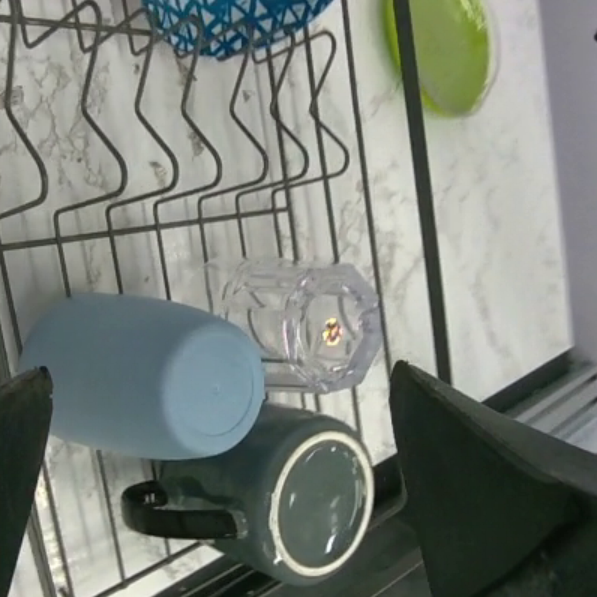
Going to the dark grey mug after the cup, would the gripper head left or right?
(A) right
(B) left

(A)

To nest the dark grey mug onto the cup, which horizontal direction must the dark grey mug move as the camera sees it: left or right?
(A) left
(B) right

(A)

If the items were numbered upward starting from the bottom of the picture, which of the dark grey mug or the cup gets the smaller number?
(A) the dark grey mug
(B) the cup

(A)

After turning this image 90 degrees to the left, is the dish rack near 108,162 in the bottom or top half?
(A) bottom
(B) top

(A)

